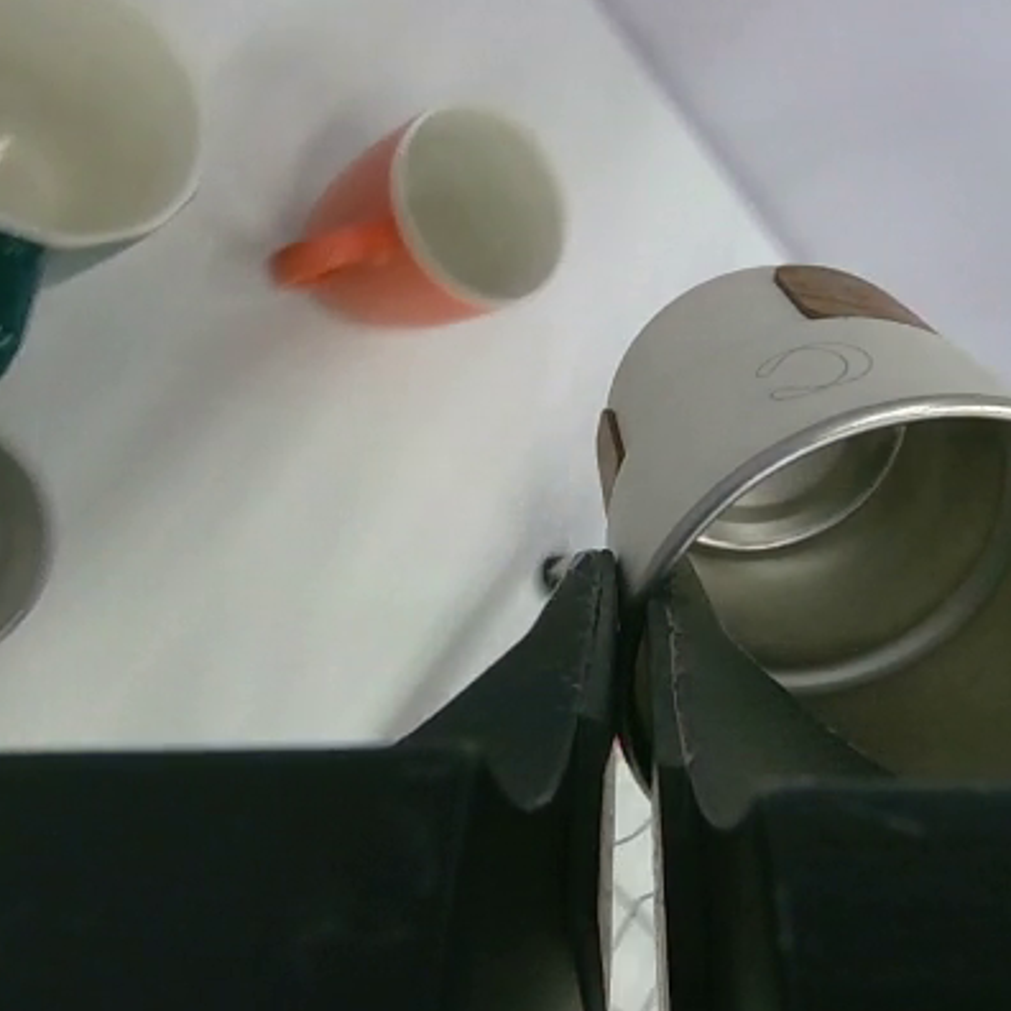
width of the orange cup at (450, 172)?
Approximately 2.8 inches
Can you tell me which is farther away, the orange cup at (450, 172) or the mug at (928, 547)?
The orange cup
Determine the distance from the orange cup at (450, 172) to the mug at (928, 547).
Approximately 12.3 inches
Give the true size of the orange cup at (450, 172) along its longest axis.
Approximately 4.5 inches
